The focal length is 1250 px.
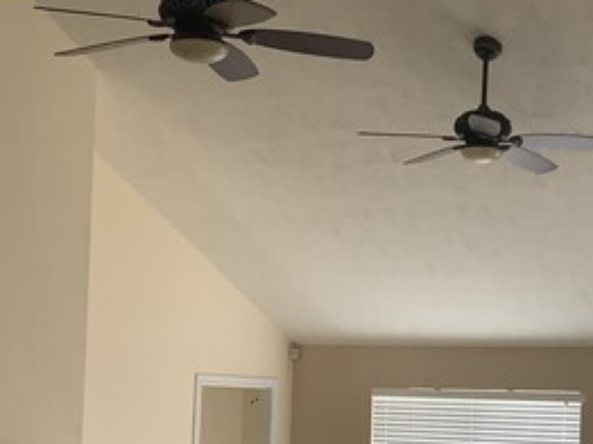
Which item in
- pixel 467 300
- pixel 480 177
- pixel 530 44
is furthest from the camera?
pixel 467 300

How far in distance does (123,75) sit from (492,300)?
108 inches

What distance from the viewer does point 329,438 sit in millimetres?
9681

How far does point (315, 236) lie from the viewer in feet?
27.5

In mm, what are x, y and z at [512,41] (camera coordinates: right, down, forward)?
(1024, -851, 5968)

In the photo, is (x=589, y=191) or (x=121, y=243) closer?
(x=589, y=191)

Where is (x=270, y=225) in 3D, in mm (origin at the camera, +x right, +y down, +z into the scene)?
(-169, 27, 8500)

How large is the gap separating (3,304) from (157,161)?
5.63ft

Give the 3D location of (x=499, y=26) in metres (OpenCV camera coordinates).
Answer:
(0.95, -0.91, 5.90)

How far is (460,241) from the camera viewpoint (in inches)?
304

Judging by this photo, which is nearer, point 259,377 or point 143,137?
point 143,137

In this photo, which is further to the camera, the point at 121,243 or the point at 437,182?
the point at 121,243

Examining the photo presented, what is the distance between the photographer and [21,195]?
7.21m

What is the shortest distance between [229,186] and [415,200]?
1367mm

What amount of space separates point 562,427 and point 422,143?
2574 millimetres

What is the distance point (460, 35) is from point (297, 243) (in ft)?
9.29

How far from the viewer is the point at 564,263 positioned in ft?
24.7

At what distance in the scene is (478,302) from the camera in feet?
27.4

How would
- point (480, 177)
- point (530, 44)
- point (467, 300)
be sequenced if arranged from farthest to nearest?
1. point (467, 300)
2. point (480, 177)
3. point (530, 44)

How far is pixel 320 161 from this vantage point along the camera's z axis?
24.8 feet

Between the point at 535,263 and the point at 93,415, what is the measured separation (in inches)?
118

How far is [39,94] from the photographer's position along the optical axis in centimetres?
738

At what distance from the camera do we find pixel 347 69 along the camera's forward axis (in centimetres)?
663
